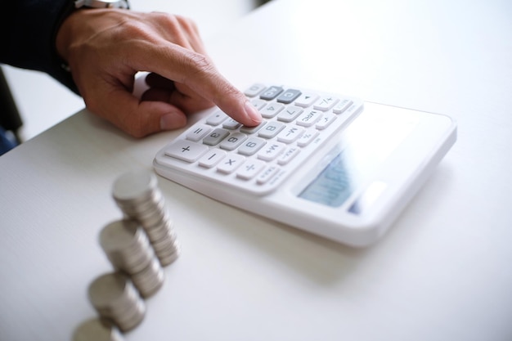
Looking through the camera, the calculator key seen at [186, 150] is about 366 millimeters away.
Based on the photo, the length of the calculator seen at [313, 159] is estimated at 139 millimeters.
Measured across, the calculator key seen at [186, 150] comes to 11 millimeters.
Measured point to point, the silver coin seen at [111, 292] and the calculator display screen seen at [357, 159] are 134 millimeters apart.
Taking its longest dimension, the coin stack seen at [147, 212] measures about 43 millimeters.
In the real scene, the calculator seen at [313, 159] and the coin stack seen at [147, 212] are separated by 90 millimeters, point to point.
